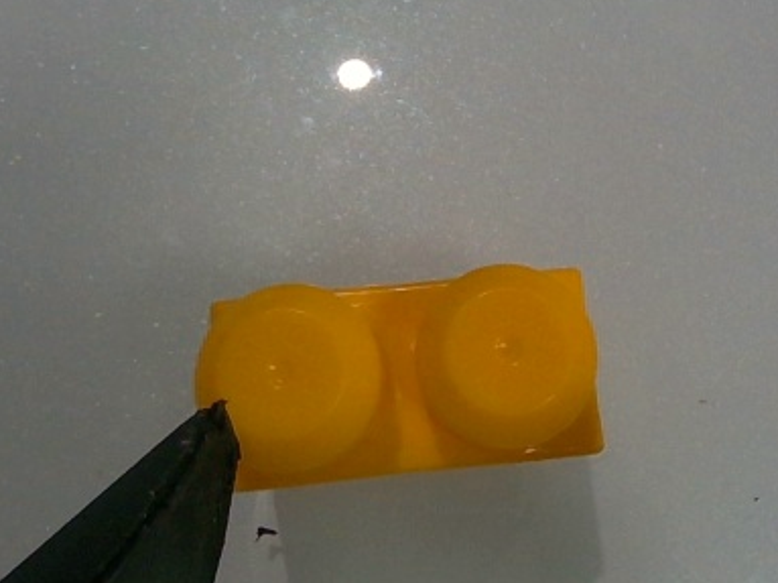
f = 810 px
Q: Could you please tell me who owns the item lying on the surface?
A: I'm afraid I can't tell who owns it from the photo.
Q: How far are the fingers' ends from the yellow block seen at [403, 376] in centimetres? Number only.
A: 2.8
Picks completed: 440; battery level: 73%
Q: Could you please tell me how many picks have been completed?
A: 440 picks
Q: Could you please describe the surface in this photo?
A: It is a smooth, shiny, light grey surface with a few small dark specks on it.
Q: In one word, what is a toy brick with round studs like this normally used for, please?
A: Building
